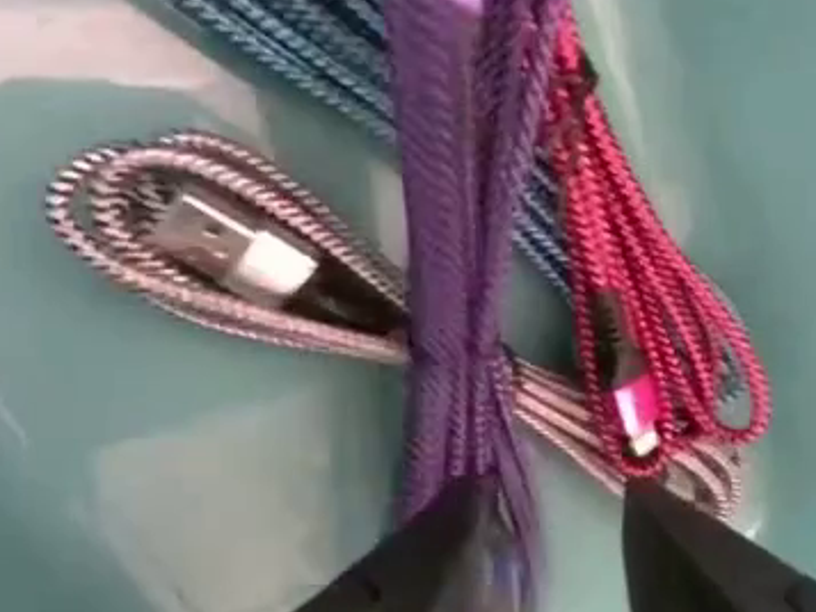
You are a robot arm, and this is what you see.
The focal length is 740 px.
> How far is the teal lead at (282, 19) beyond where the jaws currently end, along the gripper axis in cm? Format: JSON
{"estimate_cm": 4.1}
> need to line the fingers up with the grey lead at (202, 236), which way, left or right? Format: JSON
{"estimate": "left"}
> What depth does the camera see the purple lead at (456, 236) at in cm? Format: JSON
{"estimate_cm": 11.7}
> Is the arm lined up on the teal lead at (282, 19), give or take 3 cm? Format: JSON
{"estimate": false}
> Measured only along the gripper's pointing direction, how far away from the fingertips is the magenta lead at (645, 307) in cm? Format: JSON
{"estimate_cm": 6.2}
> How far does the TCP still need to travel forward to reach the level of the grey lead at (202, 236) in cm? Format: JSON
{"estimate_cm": 2.6}
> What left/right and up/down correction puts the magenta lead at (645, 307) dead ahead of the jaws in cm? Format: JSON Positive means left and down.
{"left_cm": -2.5, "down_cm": -1.5}
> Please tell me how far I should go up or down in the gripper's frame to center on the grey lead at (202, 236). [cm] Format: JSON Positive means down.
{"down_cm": -3.6}
